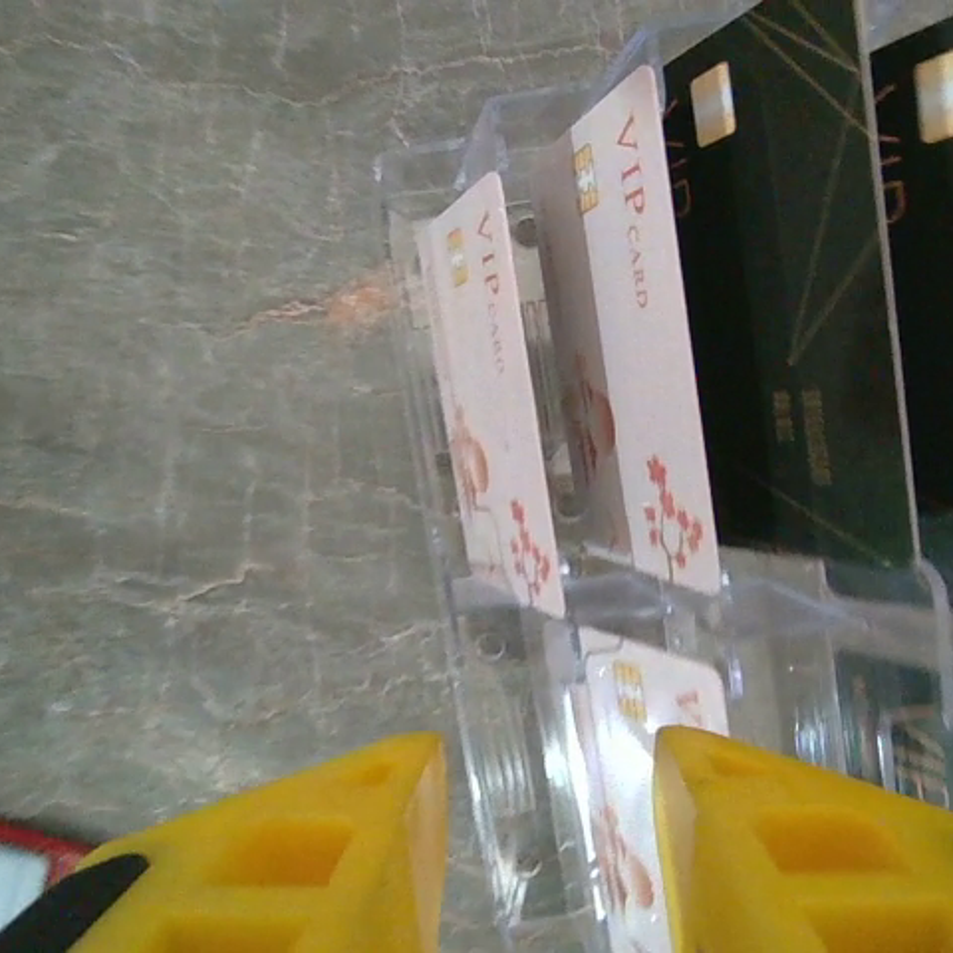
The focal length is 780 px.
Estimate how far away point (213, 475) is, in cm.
19.5
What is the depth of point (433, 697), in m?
0.204
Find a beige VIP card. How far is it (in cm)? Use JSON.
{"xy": [604, 199], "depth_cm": 13.9}
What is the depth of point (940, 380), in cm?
11.5
